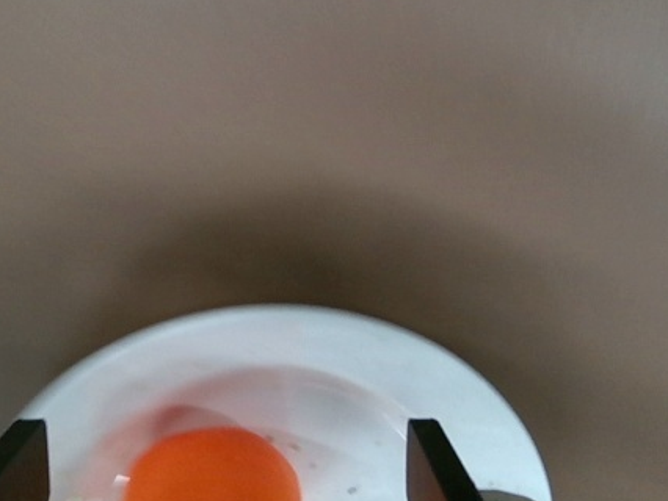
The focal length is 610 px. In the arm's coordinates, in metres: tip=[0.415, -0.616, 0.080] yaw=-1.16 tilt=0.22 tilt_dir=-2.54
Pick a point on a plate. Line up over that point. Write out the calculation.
Plate: at (450, 384)
Spot straight below the gripper: (230, 320)
Offset right in the picture ≈ 0.083 m
Offset up in the picture ≈ -0.028 m
Picture right, in the arm's axes = (cos(yaw), sin(yaw)) = (cos(-1.16), sin(-1.16)) = (0.399, -0.917)
Picture up, in the arm's axes = (-sin(yaw), cos(yaw)) = (0.917, 0.399)
Move = offset right · picture right + offset up · picture up = 0.083 · (0.399, -0.917) + (-0.028) · (0.917, 0.399) = (0.007, -0.087) m
New position = tip + move = (0.415, -0.616) + (0.007, -0.087) = (0.422, -0.703) m
Distance to move = √(0.007² + (-0.087)²) = 0.087 m
Lined up before the move (within 0.02 m)? 0.087 ≥ 0.02, so no
